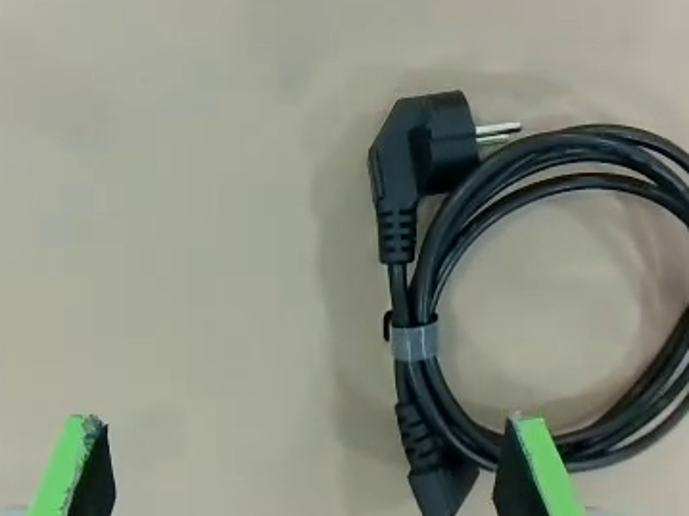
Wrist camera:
Question: In this picture, how far from the camera is the spot at pixel (427, 344)?
A: 502 millimeters B: 244 millimeters
Answer: B

Question: Is the camera more than 200 millimeters away from the spot at pixel (471, 77)?
A: No B: Yes
Answer: B

Question: How far is the spot at pixel (680, 140) from where the picture was taken?
A: 277 millimeters B: 1061 millimeters C: 2077 millimeters D: 542 millimeters
Answer: A

Question: I want to know how far the spot at pixel (653, 104) is from the camera.
A: 385 millimeters B: 137 millimeters C: 273 millimeters D: 193 millimeters
Answer: C

Question: How far does the spot at pixel (417, 444) lie from the point of view of this shot?
A: 253 millimeters B: 456 millimeters C: 141 millimeters
Answer: A

Question: distance from camera to the spot at pixel (190, 490)?
A: 143 millimeters B: 284 millimeters C: 72 millimeters D: 36 millimeters
Answer: B

